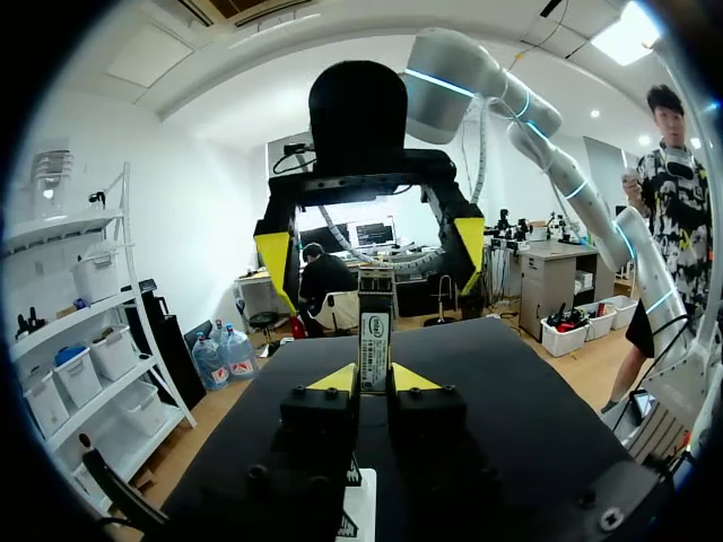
1. I need to know: is point (519, 245) nearer the camera than point (250, 116) is? (yes/no)
yes
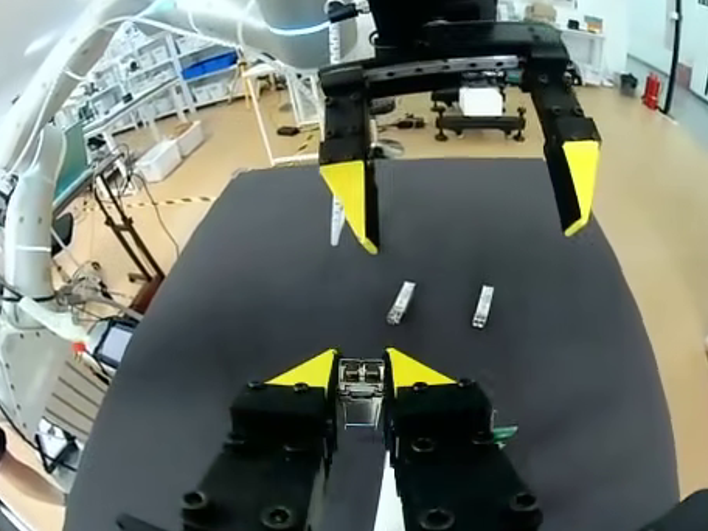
2. I need to know: is point (603, 138) nearer the camera than point (429, 413) is? (yes/no)
no
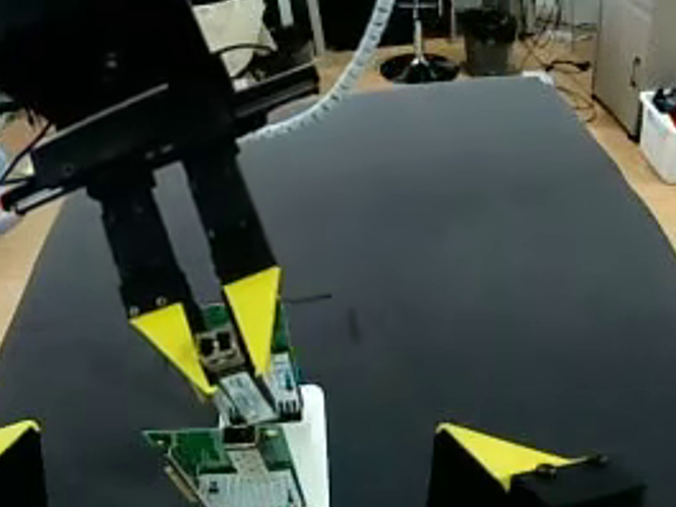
3. I need to know: is point (139, 286) nearer the camera than point (440, 16) is? (yes/no)
yes
